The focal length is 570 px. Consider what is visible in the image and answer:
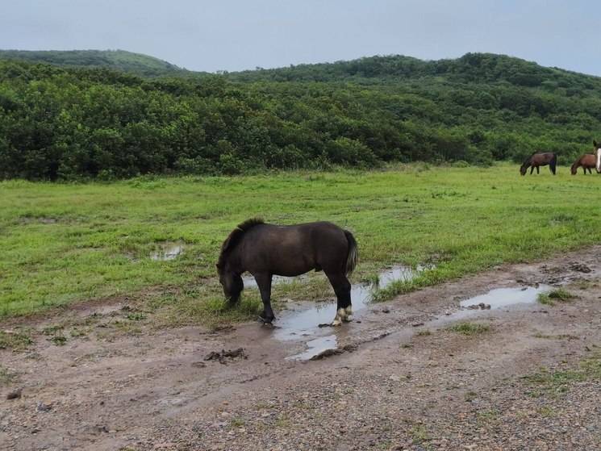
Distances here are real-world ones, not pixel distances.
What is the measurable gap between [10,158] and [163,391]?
993 inches

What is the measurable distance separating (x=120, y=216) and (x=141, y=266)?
6.60m

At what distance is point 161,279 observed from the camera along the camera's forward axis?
9.85m

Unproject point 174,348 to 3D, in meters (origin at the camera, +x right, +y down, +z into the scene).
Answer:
(-1.51, 1.47, 6.82)

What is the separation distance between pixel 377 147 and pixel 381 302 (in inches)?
1254

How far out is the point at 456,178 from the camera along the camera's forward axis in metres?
28.2

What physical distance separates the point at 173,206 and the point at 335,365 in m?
13.5

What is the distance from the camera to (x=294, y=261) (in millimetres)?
7898

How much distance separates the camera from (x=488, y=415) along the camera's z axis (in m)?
4.79

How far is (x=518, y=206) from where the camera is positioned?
17.6 m

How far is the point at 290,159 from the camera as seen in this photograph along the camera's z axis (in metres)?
33.8

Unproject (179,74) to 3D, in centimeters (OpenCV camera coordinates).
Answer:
(-1666, -2077, 7824)

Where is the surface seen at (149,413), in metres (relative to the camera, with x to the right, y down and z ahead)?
(-1.35, 1.69, 5.10)

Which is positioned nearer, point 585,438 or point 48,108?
point 585,438

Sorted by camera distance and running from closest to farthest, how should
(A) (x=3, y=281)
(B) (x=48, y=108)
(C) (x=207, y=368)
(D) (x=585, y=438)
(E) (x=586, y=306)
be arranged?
(D) (x=585, y=438)
(C) (x=207, y=368)
(E) (x=586, y=306)
(A) (x=3, y=281)
(B) (x=48, y=108)

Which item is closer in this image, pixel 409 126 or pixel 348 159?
pixel 348 159

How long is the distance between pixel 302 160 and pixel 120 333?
1071 inches

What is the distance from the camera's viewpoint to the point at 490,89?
7170cm

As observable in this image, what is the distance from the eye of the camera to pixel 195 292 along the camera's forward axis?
30.2 ft

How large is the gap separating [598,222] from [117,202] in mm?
14813

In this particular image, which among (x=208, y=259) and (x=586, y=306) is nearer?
(x=586, y=306)

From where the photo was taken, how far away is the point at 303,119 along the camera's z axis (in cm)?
4094

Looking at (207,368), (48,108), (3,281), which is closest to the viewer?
(207,368)
